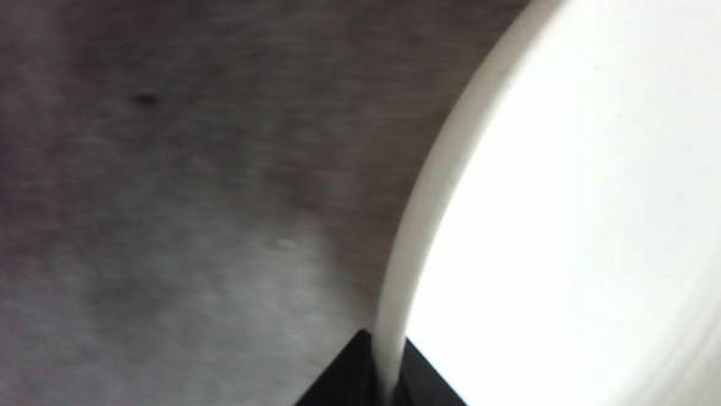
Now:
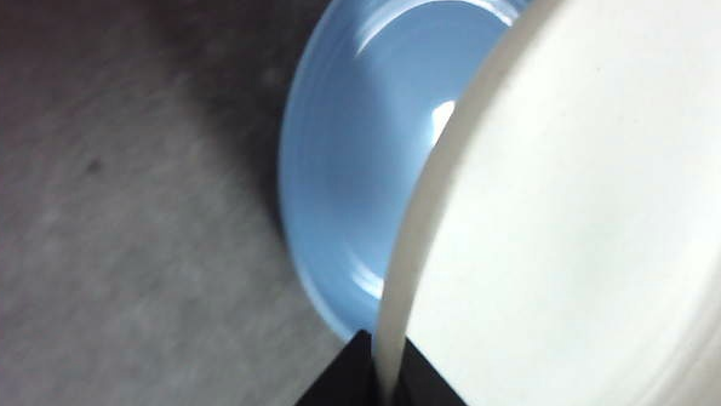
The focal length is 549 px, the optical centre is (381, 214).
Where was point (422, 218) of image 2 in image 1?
moved
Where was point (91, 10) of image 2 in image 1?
out of view
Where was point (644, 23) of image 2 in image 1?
out of view
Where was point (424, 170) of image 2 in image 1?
moved
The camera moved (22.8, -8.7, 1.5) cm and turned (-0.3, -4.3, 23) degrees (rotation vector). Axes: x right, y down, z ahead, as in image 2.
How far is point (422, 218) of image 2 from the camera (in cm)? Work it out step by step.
Same point in image 1: it moved, so can't triangulate
Depth by eye ≈ 8.3 cm
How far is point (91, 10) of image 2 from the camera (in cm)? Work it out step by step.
Same point in image 1: out of view, so can't triangulate
Depth by eye ≈ 18.0 cm
